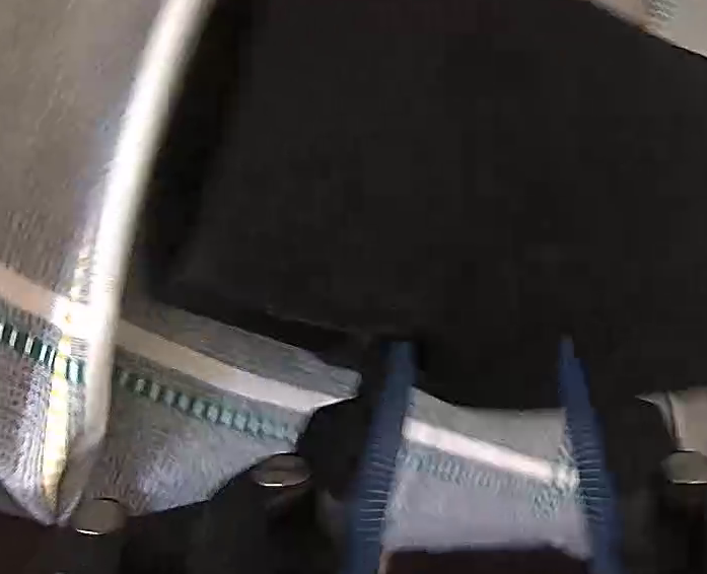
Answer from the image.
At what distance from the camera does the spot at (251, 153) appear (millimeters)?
142 millimeters
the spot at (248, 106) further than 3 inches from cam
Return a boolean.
True
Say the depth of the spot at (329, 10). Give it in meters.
0.152 meters
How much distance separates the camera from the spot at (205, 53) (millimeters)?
146 millimeters
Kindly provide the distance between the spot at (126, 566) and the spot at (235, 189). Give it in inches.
3.6 inches
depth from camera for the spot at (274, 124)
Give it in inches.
5.7 inches
